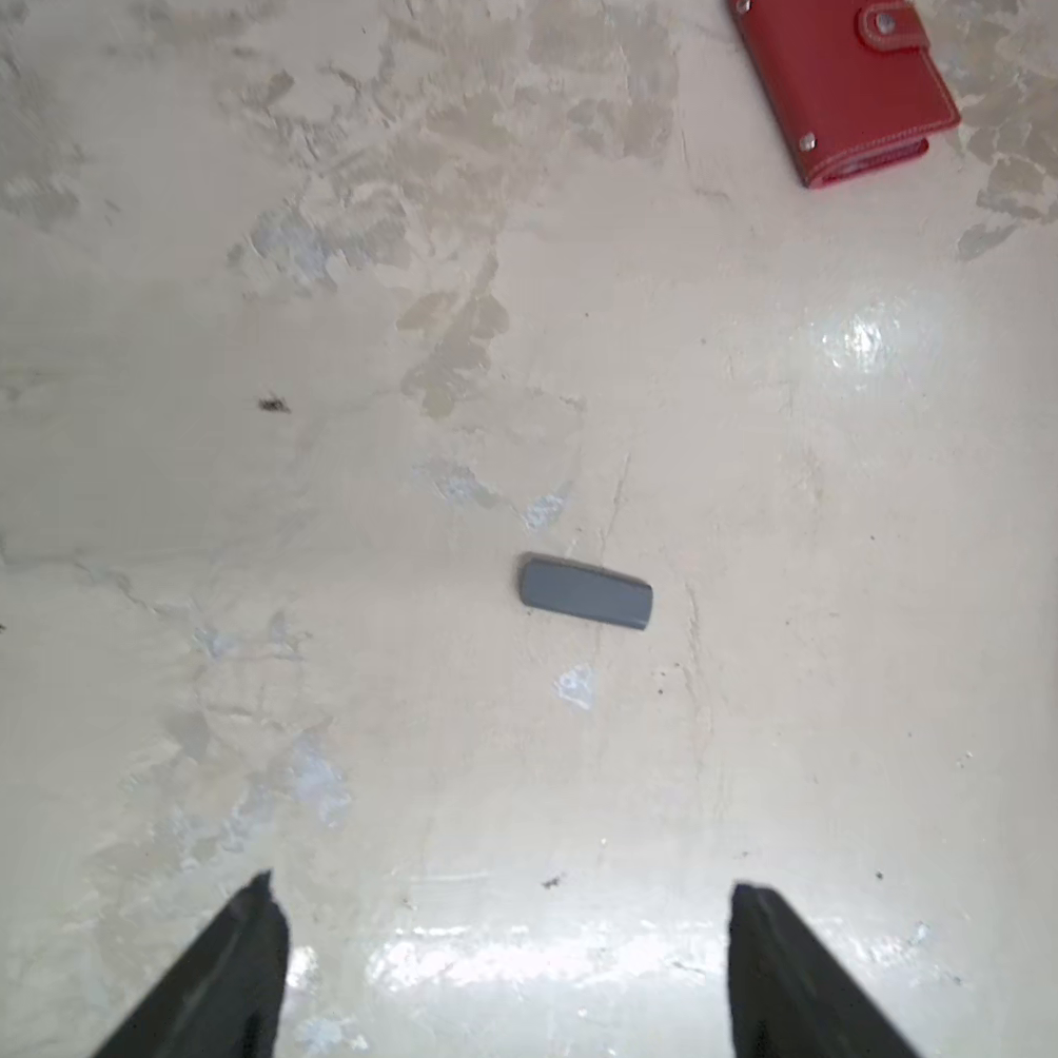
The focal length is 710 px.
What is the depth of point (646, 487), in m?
0.307
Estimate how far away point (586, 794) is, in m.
0.284
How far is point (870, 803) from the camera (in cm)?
29.5
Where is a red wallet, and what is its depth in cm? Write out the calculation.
Pixel: (830, 23)
Endpoints: (764, 85), (920, 20)
Size in pixels = sqrt((920 - 764)^2 + (85 - 20)^2) = 169 px
Actual size: about 7.9 cm
Distance = focal length * actual size / size in pixels = 710 * 7.9 / 169 = 33.2 cm
